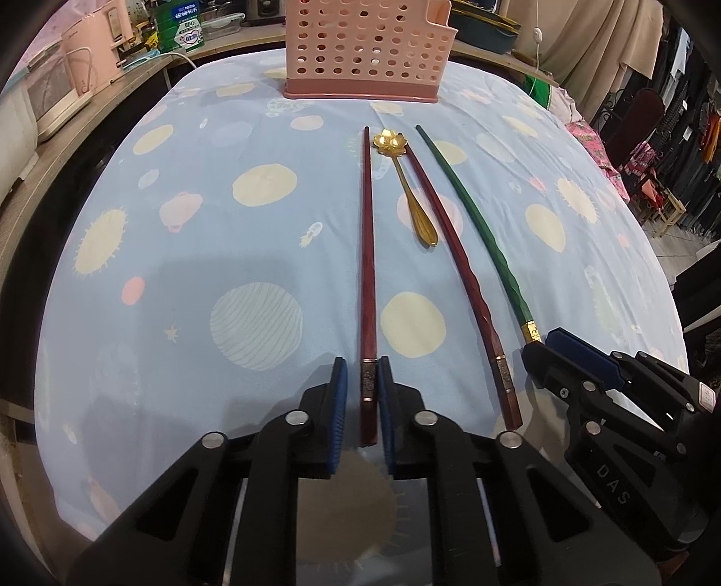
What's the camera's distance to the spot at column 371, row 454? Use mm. ~108 millimeters
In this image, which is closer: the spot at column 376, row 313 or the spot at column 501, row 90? the spot at column 376, row 313
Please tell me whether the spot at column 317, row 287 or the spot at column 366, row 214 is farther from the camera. the spot at column 366, row 214
